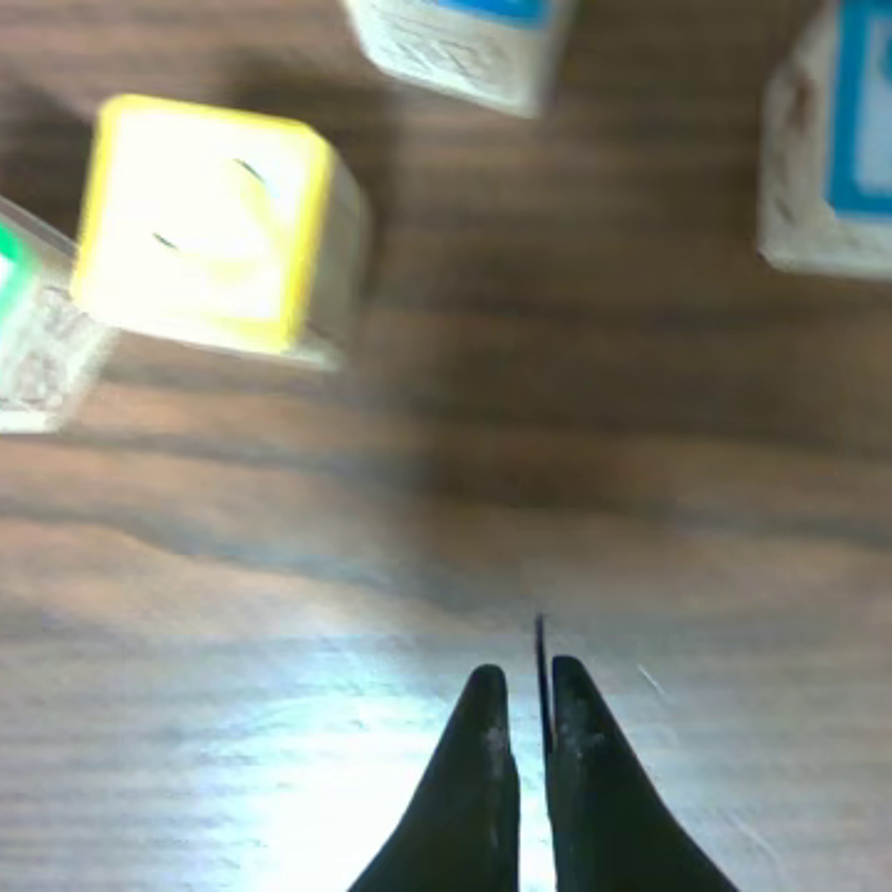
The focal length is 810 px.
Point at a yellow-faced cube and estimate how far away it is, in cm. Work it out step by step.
Pixel: (224, 249)
Edges: (206, 345), (245, 113)
Apparent size = √((245 − 206)² + (345 − 113)²) = 235 px
True size ≈ 3.2 cm
Distance from the camera = focal length × true size / apparent size = 810 × 3.2 / 235 = 11.0 cm
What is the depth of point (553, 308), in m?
0.137
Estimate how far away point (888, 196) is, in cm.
10.5
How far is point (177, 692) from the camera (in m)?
0.139
